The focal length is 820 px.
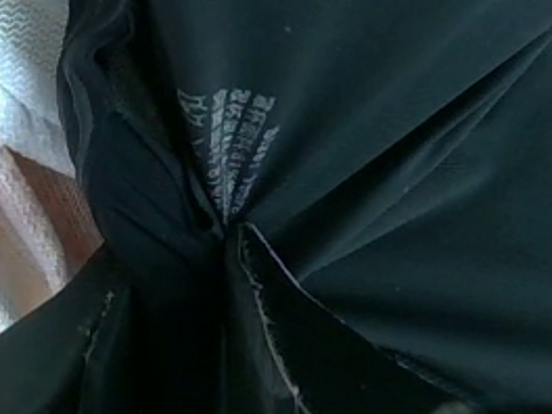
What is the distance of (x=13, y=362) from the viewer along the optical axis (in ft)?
0.273

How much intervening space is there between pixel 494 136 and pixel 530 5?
1.60 inches

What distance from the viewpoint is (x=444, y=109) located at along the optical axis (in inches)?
6.43

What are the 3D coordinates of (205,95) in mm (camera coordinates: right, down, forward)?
(-11, -17, 123)

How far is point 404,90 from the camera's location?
14.4cm

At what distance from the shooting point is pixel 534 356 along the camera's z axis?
7.57 inches

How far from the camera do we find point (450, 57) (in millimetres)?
147

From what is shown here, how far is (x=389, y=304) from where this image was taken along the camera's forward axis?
0.173 meters

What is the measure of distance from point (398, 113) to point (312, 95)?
0.069 feet

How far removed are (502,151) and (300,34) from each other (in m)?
0.078

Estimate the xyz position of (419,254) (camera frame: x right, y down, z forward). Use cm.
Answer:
(3.0, 1.0, 17.9)

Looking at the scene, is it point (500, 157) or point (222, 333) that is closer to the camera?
point (222, 333)

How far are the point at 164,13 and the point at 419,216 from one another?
0.264 ft

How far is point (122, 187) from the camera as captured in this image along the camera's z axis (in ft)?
0.405

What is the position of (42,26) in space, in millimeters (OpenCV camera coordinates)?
(-37, -28, 124)

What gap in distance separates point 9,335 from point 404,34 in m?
0.082

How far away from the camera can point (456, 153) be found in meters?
0.181

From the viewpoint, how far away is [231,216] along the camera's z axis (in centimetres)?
13.2

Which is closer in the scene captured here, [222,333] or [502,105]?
[222,333]

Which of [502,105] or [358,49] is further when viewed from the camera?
[502,105]

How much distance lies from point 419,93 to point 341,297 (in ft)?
0.145
